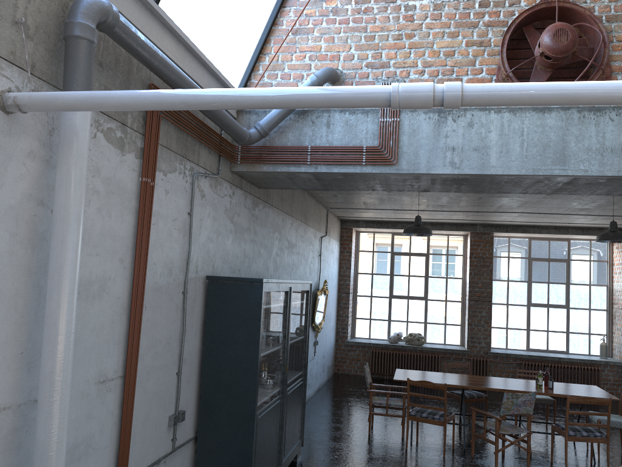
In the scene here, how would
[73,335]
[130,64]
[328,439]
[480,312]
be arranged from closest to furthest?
1. [73,335]
2. [130,64]
3. [328,439]
4. [480,312]

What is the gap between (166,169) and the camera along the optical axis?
171 inches

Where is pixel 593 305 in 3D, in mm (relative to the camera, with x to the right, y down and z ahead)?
(6977, 1780, 13320)

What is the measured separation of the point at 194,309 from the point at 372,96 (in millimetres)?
3295

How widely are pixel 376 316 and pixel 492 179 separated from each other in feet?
30.4

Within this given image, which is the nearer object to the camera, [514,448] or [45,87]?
[45,87]

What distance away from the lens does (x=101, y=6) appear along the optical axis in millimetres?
3018

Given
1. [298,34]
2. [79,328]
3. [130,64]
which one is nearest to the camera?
[79,328]

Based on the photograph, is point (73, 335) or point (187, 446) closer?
point (73, 335)

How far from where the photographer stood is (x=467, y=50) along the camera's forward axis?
18.1 feet

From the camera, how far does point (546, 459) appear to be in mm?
7502

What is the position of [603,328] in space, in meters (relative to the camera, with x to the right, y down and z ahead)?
(7.18, 2.33, 13.22)

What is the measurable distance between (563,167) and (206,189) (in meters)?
3.41

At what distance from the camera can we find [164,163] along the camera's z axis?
4.32 m

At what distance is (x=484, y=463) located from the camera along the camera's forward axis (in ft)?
23.5

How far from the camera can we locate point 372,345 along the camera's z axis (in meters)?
13.4

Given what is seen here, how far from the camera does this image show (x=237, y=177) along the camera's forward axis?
6010 millimetres

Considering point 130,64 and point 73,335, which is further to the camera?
point 130,64

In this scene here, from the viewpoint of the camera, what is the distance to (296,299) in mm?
6577

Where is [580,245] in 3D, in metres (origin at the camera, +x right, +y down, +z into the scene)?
(6.75, 0.31, 13.50)

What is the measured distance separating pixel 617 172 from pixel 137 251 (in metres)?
4.31

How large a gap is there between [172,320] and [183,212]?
93 centimetres

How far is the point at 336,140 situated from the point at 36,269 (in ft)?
11.1
